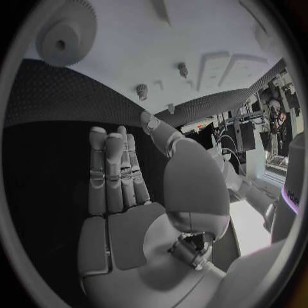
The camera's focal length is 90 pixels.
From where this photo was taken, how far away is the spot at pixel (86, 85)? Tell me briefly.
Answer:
It's 3.8 in away.
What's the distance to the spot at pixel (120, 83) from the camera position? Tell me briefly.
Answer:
The camera is 4.8 in from the spot at pixel (120, 83).
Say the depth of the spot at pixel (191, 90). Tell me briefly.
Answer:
Estimated at 7.6 in.
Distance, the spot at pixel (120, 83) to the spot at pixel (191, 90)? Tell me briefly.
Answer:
roughly 7.1 in
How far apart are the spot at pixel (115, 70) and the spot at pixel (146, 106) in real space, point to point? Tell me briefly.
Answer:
Straight line: 5.7 in.
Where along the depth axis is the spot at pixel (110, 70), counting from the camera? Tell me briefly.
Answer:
Estimated at 3.6 in.
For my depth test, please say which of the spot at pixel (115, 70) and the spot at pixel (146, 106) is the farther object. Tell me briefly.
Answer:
The spot at pixel (146, 106) is deeper.
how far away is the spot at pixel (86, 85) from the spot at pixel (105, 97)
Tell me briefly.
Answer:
Just about 2.0 in.
